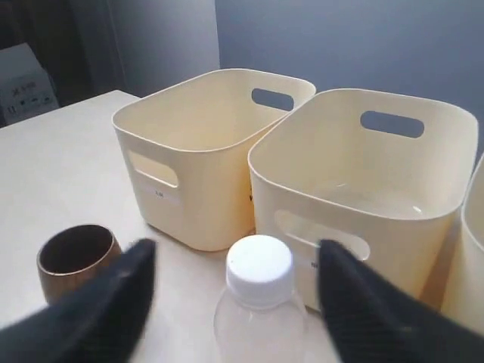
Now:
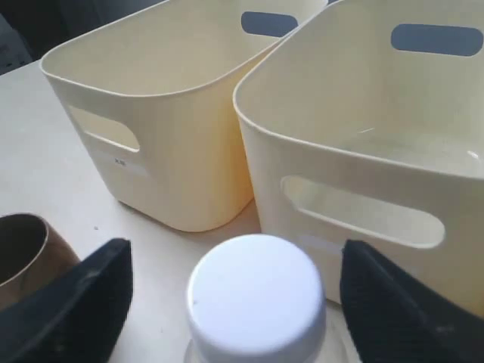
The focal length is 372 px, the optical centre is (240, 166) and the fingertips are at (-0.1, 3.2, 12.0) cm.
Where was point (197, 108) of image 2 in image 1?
[222, 162]
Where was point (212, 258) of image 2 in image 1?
[238, 245]
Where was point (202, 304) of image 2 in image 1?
[235, 262]
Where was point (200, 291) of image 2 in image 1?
[233, 256]
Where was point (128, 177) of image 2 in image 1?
[164, 205]
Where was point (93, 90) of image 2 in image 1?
[153, 143]
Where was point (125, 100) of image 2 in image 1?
[176, 152]
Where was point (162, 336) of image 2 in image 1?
[182, 324]
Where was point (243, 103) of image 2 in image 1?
[254, 161]
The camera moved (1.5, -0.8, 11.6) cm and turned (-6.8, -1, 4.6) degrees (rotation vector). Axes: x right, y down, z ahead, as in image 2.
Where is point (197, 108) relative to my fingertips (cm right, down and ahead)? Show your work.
Same point in image 1: (222, 162)
Lens distortion: small
Corrected for the turn = (222, 162) rotated by (6.8, 1, -4.6) degrees = (226, 119)
Shift in x = 226 - 197 = 29 px
Pixels from centre = 226 - 240 = -14 px
Depth = (focal length * move right - pixels from centre * move ahead) / shift = (372 * 1.5 - (-14) * 11.6) / 29 = (558 - (-162.4)) / 29 = 720.4 / 29 = 24.8 cm
Right of the camera = (x - centre x) * depth / focal length = (197 - 240) * 24.8 / 372 = -2.9 cm
Down from the camera = (y - centre y) * depth / focal length = (108 - 166) * 24.8 / 372 = -3.9 cm
Offset = (right, down, depth) - fingertips = (-2.9, -3.9, 24.8) - (-0.1, 3.2, 12.0) = (-2.8, -7.1, 12.8) cm
Between the fingers? no
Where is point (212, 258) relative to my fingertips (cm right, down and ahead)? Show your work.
Same point in image 1: (238, 245)
Lens distortion: small
Corrected for the turn = (238, 245) rotated by (6.8, 1, -4.6) degrees = (249, 199)
Shift in y = 199 - 258 = -59 px
Pixels from centre = 199 - 166 = 33 px
Depth = (focal length * move down - pixels from centre * move ahead) / shift = (372 * (-0.8) - 33 * 11.6) / (-59) = (-297.6 - 382.8) / (-59) = -680.4 / (-59) = 11.5 cm
Right of the camera = (x - centre x) * depth / focal length = (212 - 240) * 11.5 / 372 = -0.9 cm
Down from the camera = (y - centre y) * depth / focal length = (258 - 166) * 11.5 / 372 = 2.8 cm
Offset = (right, down, depth) - fingertips = (-0.9, 2.8, 11.5) - (-0.1, 3.2, 12.0) = (-0.8, -0.4, -0.5) cm
Between the fingers? yes
